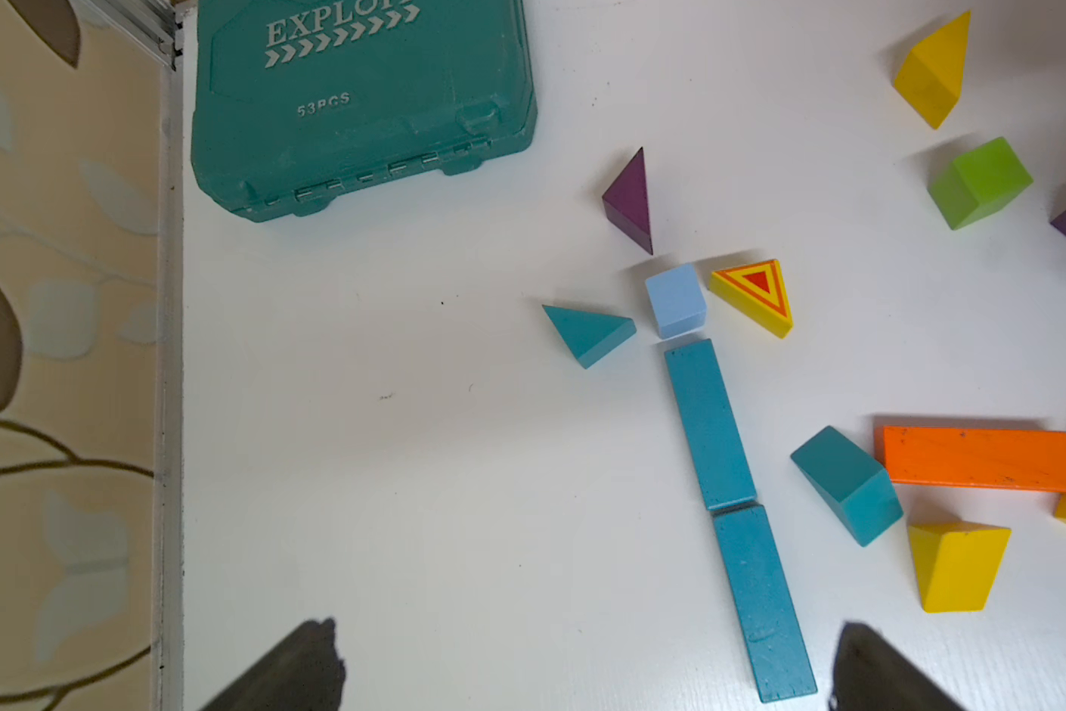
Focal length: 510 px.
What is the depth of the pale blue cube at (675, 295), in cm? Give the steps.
Real size ≈ 3.7 cm
Edge pixels: (669, 270), (686, 333)
Size in pixels = √((686 − 669)² + (333 − 270)²) = 65 px
Distance from the camera = focal length × real size / size in pixels = 510 × 3.7 / 65 = 29.0 cm
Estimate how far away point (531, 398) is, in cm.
33.1
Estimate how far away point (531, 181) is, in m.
0.364
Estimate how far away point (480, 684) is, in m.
0.302
